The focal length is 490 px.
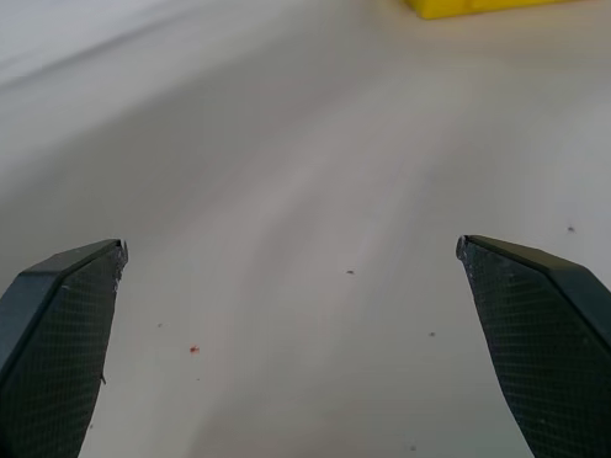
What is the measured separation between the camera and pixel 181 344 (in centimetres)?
14.5

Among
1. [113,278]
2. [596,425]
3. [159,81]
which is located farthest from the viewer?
[159,81]

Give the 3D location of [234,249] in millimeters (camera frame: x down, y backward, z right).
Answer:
(7, -170, -25)

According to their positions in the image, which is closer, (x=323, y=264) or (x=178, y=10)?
(x=323, y=264)

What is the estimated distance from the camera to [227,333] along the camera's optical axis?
148mm

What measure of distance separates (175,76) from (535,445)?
0.234 metres

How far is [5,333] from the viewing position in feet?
0.196

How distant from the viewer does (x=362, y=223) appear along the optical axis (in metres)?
0.178

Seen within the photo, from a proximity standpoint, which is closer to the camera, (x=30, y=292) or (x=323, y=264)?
(x=30, y=292)

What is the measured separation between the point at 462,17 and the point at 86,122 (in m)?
0.213

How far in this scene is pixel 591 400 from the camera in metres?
0.067

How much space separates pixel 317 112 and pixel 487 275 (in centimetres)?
14.5

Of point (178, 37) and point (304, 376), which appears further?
point (178, 37)

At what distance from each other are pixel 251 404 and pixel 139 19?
264 millimetres

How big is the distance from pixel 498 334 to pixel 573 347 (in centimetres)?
2.2

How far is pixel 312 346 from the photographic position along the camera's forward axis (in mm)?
145

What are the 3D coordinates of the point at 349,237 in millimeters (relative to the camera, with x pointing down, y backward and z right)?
(3, -174, 15)

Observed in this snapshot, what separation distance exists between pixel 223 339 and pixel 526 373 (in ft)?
0.295

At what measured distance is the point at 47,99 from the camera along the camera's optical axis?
24.8 centimetres

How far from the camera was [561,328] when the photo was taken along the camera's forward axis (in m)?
0.072

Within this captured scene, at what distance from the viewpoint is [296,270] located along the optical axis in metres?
0.165

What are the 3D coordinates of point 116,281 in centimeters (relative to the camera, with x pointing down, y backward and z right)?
(1.1, -9.7, -3.9)

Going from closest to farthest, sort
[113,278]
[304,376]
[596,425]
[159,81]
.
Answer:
[596,425]
[113,278]
[304,376]
[159,81]
